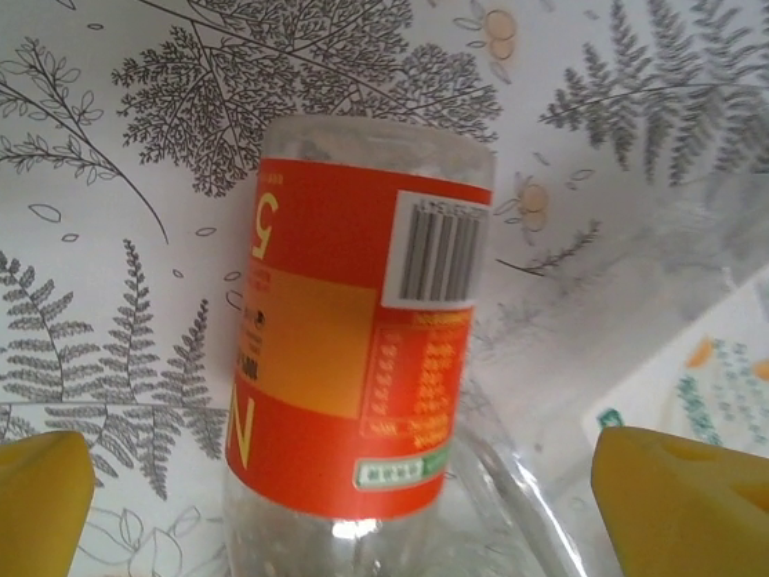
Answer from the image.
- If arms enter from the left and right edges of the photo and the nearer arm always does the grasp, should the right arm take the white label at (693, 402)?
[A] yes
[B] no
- A
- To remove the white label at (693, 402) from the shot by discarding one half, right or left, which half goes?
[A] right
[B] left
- A
